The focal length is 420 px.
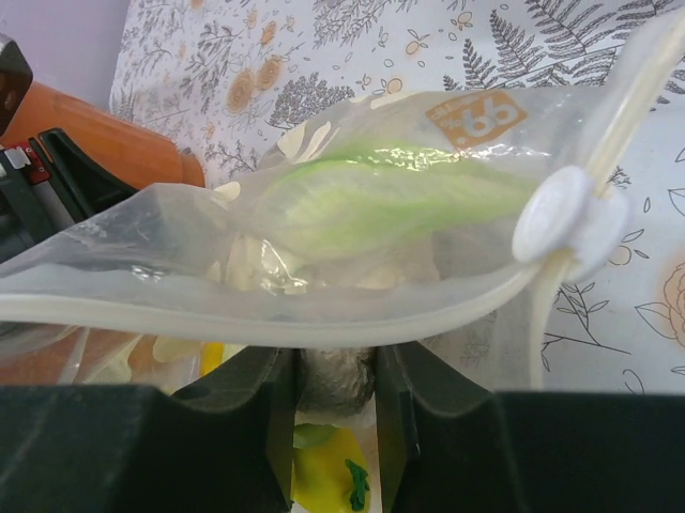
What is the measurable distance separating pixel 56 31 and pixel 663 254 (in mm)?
772

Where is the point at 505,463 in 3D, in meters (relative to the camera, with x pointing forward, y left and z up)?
(0.035, -0.014, -0.017)

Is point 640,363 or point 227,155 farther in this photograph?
point 227,155

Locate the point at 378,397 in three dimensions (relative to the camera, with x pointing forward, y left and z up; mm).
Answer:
(113, -10, -37)

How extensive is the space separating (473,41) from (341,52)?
103 millimetres

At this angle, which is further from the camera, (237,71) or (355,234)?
(237,71)

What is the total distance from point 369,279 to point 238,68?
0.33m

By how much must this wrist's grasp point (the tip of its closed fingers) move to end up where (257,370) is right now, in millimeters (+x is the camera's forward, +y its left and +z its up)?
(-61, 17, -4)

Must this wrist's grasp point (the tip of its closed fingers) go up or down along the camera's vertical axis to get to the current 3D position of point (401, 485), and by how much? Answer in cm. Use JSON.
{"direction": "down", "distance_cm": 2.0}

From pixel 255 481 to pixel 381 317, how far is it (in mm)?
56

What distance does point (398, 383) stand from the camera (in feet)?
0.27

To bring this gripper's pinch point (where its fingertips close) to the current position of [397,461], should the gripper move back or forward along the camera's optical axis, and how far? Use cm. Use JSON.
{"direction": "back", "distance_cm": 7.4}

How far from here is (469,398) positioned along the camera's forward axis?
0.07m

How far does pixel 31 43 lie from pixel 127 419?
2.511ft

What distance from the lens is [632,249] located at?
0.541ft

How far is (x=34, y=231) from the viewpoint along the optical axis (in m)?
0.18

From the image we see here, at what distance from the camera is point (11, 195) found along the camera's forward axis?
0.18m

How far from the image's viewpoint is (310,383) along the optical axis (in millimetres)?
118

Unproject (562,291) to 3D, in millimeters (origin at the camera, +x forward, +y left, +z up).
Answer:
(180, -94, -13)

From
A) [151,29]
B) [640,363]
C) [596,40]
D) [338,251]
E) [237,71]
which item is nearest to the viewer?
[338,251]

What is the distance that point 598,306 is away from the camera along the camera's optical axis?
17.0cm

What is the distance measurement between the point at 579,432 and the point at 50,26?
2.613ft

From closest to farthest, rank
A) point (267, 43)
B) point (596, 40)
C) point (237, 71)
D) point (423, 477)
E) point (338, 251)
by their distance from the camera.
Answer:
point (423, 477)
point (338, 251)
point (596, 40)
point (267, 43)
point (237, 71)

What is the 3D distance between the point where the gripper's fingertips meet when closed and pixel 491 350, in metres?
0.09

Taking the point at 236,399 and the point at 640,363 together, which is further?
the point at 640,363

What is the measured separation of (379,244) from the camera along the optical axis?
0.13 metres

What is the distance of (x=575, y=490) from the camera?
0.097 ft
